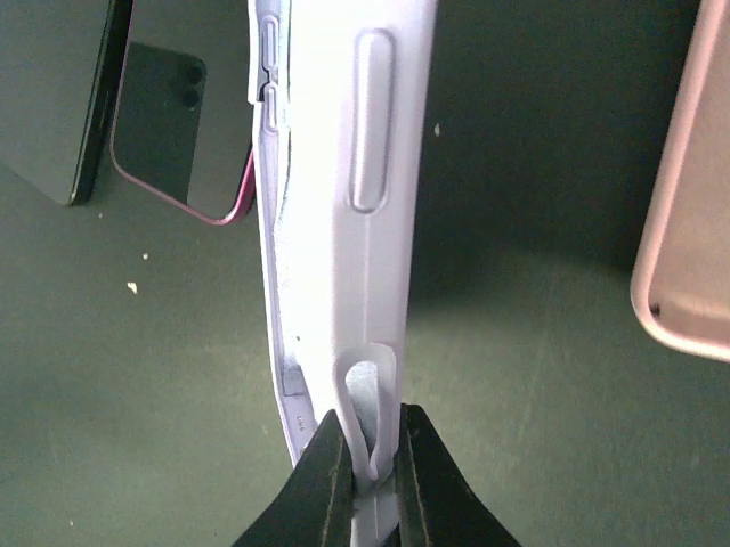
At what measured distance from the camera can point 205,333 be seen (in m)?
0.193

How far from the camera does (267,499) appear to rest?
0.646 feet

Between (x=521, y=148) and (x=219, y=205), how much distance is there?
11.1cm

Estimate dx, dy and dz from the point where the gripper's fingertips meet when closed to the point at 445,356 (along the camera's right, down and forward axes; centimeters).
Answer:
(2.6, -0.5, 5.8)

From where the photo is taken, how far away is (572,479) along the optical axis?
144 millimetres

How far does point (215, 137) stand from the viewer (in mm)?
167

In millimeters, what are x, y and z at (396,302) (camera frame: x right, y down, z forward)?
(5, 4, 62)

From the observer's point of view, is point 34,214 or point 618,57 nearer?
point 618,57

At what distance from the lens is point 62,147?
0.653ft

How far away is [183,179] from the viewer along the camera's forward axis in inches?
6.95

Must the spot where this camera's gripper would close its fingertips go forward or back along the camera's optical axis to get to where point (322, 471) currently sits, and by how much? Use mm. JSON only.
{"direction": "back", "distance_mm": 27}

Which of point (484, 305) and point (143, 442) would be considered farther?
point (143, 442)

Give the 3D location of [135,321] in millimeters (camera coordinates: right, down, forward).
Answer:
(-106, 22, 209)

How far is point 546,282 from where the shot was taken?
13.7cm

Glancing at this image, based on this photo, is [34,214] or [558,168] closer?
[558,168]

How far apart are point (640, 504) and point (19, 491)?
1.097 feet

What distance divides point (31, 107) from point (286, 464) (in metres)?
0.198

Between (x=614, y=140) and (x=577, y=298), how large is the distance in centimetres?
4.6

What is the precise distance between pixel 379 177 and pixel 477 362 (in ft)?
0.358

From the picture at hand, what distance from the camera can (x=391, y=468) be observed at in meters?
0.075

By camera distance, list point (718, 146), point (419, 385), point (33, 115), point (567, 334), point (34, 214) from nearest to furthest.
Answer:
point (718, 146)
point (567, 334)
point (419, 385)
point (33, 115)
point (34, 214)

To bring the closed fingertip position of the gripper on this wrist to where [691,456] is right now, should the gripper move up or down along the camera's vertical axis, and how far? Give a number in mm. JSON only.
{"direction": "down", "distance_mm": 20}

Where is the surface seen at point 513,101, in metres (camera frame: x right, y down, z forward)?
(0.045, -0.051, 0.132)

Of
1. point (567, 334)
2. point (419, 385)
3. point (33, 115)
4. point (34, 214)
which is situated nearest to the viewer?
point (567, 334)

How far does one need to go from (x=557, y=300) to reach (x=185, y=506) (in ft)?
0.654

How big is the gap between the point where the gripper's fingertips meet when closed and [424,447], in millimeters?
22

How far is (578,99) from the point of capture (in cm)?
12.5
